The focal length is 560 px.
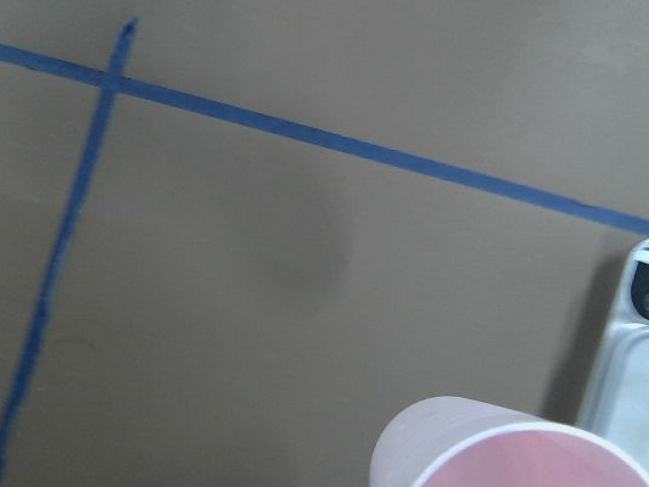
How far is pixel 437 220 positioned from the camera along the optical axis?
352 mm

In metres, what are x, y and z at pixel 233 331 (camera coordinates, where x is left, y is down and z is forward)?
(0.056, 0.054, 0.349)

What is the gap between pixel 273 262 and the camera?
350mm

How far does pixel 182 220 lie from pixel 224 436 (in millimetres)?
135

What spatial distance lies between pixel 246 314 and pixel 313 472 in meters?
0.106

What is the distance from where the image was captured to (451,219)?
1.156 ft

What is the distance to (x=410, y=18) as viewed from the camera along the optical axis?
1.158ft

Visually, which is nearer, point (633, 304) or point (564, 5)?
point (633, 304)

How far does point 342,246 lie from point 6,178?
0.682 feet

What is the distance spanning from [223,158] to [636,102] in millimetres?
264

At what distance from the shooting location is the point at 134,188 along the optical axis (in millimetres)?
349

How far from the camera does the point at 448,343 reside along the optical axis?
1.154 feet

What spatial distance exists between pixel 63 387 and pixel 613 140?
374mm

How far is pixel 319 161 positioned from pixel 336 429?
0.546 feet

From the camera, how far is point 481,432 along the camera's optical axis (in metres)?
0.175

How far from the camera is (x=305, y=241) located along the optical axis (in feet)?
1.150

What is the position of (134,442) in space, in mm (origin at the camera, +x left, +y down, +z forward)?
(116, 121, 347)

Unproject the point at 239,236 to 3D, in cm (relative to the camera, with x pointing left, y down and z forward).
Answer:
(5.2, -0.4, 35.0)

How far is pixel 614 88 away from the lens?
0.355 m
